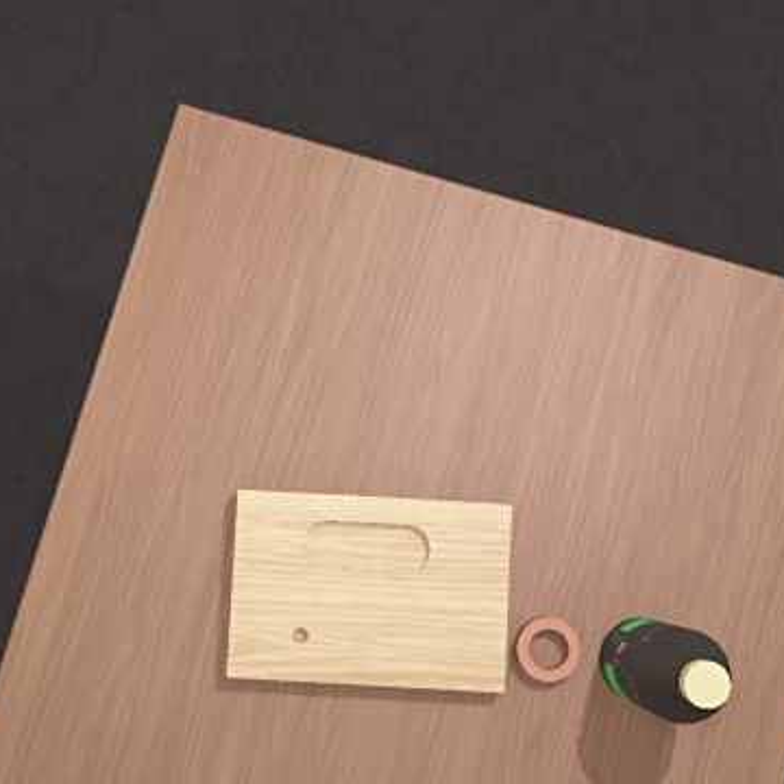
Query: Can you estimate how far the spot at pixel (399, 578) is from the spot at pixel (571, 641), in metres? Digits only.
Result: 0.143
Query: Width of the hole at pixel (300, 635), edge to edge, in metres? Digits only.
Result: 0.012
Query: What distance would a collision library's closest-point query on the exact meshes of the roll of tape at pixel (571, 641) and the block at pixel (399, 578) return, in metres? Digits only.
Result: 0.010
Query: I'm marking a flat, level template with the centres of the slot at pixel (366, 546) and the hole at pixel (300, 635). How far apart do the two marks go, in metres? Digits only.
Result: 0.085
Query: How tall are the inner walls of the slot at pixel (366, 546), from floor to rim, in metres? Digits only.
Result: 0.011
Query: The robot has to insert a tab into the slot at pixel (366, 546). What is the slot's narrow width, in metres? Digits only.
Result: 0.038
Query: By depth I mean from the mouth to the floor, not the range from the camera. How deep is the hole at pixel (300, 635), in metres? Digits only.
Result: 0.012
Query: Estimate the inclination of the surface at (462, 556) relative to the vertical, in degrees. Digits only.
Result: 90
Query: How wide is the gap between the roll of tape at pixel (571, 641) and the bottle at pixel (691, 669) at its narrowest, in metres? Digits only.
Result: 0.018
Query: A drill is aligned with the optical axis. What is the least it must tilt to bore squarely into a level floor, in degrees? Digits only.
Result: 7
